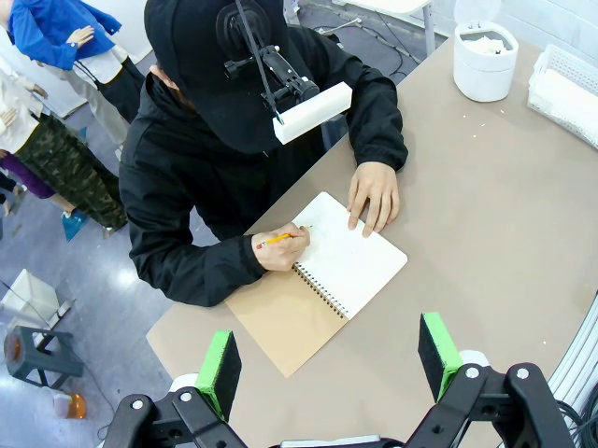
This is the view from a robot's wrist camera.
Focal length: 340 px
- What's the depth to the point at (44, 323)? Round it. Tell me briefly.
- The point at (44, 323) appears at a camera distance of 173 cm.
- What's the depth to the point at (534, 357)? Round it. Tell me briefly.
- The point at (534, 357) appears at a camera distance of 41 cm.
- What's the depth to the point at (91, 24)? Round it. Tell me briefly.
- The point at (91, 24) appears at a camera distance of 114 cm.
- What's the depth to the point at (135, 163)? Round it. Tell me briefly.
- The point at (135, 163) appears at a camera distance of 55 cm.
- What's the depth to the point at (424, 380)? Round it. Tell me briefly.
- The point at (424, 380) appears at a camera distance of 46 cm.
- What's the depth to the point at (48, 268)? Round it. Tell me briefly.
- The point at (48, 268) appears at a camera distance of 205 cm.
